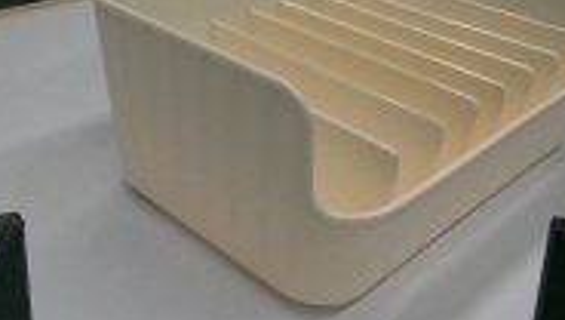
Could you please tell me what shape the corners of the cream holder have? The corners of the cream holder are rounded.
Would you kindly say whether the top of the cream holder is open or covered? The top of the cream holder is open.
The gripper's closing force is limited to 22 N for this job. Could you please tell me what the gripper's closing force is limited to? The gripper's closing force is limited to 22 N.
Quick one: depth of pixel x=489, y=90 in cm? Just the number. 28
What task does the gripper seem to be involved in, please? The gripper seems to be approaching a cream holder with dividers, perhaps to handle it or to place or remove something, though the exact task isn't clear.
